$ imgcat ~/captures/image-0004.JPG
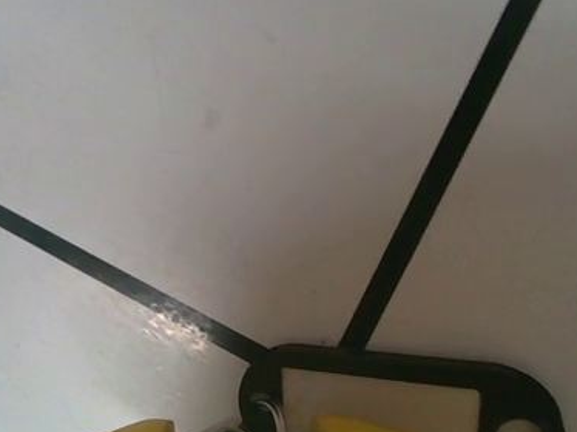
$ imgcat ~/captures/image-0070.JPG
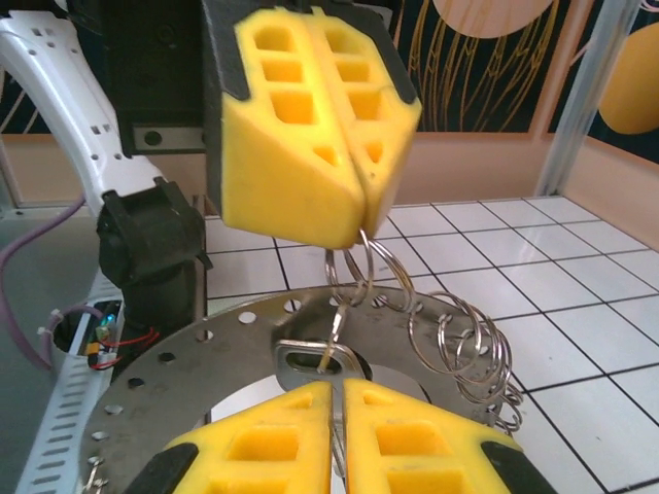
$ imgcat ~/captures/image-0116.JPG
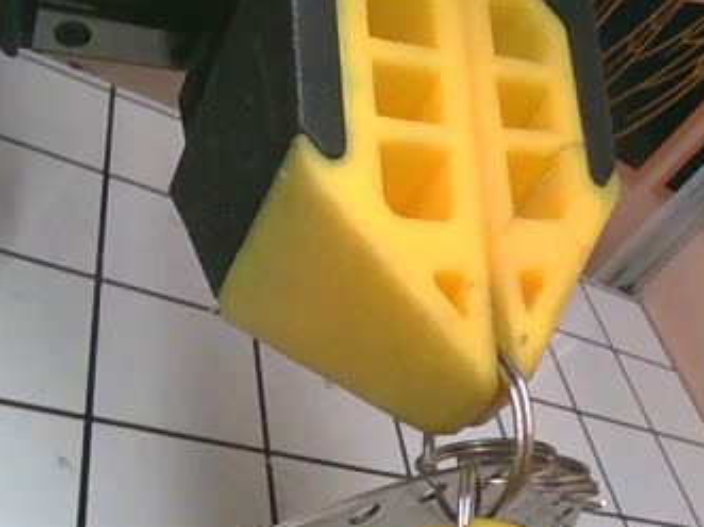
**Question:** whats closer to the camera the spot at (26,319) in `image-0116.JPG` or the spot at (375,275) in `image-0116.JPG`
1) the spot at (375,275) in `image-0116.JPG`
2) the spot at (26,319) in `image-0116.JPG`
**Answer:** 1

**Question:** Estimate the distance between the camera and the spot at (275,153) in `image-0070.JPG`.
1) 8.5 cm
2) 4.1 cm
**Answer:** 1

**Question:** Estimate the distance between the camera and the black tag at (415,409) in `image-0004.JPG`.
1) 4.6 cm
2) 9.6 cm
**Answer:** 2

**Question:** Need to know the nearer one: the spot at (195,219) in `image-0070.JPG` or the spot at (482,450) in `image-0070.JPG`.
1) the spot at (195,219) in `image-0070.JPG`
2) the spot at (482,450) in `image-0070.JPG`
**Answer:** 2

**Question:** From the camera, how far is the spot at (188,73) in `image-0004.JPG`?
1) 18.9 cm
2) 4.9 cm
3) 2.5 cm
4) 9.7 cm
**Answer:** 4

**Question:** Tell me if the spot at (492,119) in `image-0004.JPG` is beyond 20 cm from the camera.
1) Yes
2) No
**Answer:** 2

